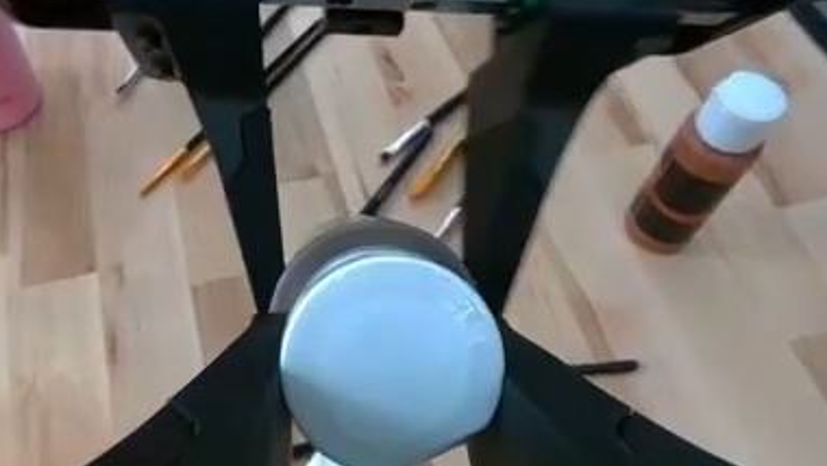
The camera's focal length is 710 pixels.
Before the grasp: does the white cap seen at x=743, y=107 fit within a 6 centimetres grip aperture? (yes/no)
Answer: Yes
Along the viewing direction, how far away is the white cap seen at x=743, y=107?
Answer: 28.0 centimetres
